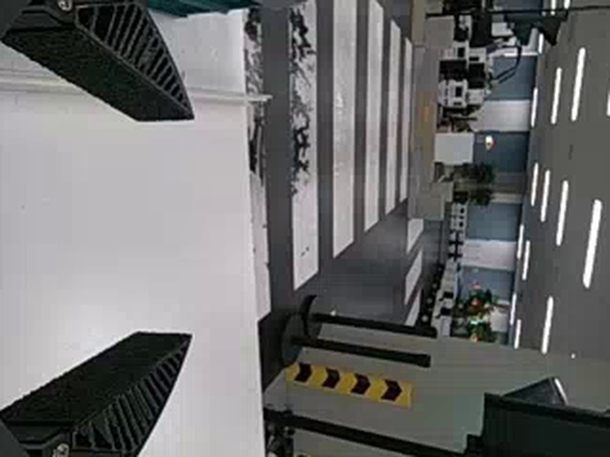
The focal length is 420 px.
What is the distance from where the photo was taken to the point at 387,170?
490.9 cm

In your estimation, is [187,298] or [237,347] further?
[237,347]

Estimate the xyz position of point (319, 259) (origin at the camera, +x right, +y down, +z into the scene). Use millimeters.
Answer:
(113, 231, 3058)

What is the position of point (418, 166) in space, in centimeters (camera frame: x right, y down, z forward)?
(185.5, -101.1, 660.1)

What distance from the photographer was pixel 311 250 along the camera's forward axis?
2.888 metres

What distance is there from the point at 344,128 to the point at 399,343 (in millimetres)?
1741

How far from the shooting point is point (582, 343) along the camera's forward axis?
214.67 inches

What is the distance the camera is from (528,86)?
1111.6 cm

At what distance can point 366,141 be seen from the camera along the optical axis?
12.948 ft

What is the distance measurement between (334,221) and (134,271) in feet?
9.402

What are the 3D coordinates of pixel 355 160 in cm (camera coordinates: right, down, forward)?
(45.6, -60.2, 365.2)

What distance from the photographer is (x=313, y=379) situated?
2.590 m

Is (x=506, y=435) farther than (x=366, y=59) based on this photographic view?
No

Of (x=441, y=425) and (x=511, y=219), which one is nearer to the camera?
(x=441, y=425)

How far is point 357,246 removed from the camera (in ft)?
13.014

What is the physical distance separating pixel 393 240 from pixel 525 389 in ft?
13.095

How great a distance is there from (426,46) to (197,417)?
21.484 ft

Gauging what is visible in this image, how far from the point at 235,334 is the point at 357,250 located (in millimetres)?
3393

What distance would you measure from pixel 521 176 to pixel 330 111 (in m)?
10.659

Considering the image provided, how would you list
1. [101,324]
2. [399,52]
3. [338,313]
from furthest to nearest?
[399,52] → [338,313] → [101,324]

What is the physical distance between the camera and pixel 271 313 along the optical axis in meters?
2.420

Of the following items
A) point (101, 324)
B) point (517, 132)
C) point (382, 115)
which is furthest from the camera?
point (517, 132)

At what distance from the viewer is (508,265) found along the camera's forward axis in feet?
39.229
